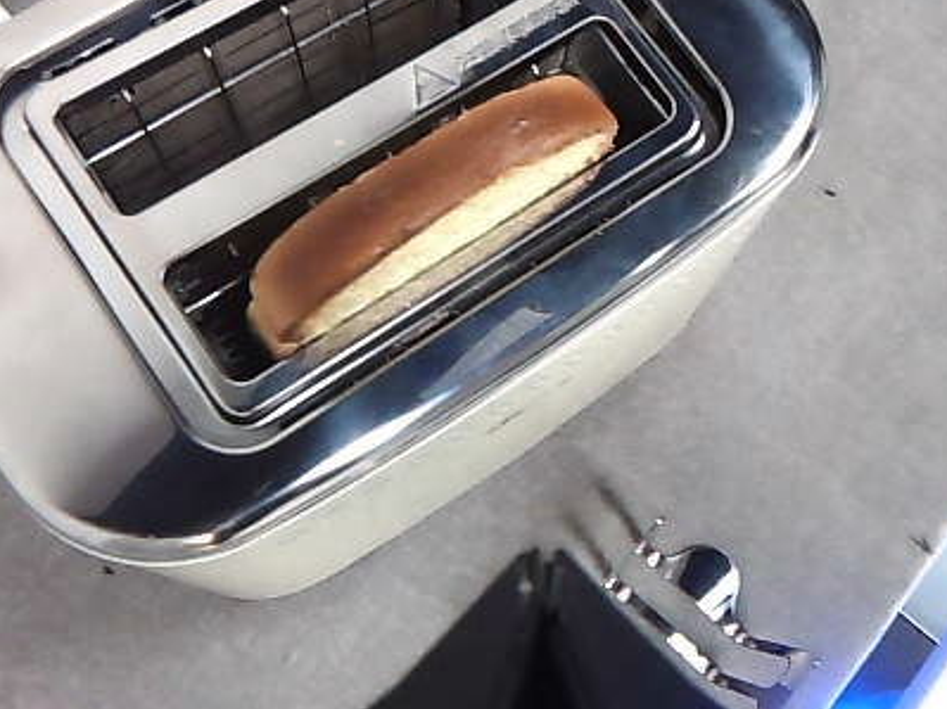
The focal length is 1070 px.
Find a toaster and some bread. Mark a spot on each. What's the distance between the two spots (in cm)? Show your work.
Toaster: at (79, 188), depth: about 27.2 cm
Bread: at (437, 207), depth: about 26.3 cm
Difference in the image plane: about 9.1 cm
Depth difference = 27.2 - 26.3 = 0.9 cm
Straight-line distance = sqrt(difference in the image plane^2 + depth difference^2) = sqrt(9.1^2 + 0.9^2) = 9.1 cm
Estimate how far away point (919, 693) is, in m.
0.445
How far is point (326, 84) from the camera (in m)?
0.348
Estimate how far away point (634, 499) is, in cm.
45.2
